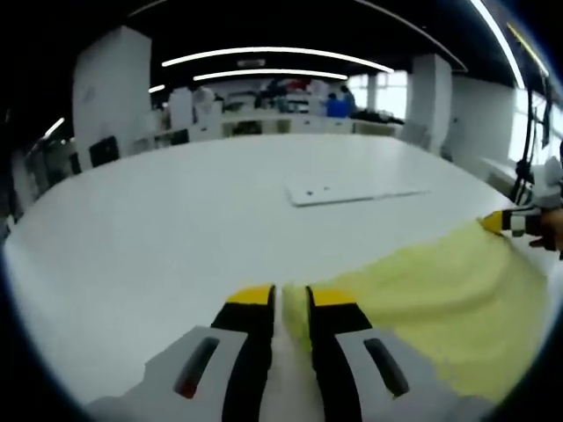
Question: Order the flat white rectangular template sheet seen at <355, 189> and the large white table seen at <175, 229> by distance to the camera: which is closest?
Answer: large white table

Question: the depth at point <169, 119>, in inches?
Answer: 65.7

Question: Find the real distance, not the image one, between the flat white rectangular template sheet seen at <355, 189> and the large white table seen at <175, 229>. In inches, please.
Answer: 11.0

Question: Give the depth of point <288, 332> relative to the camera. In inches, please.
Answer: 4.2

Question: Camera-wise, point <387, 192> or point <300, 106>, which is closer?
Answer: point <387, 192>

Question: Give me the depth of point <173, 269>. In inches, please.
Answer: 6.0

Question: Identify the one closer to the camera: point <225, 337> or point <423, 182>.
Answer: point <225, 337>

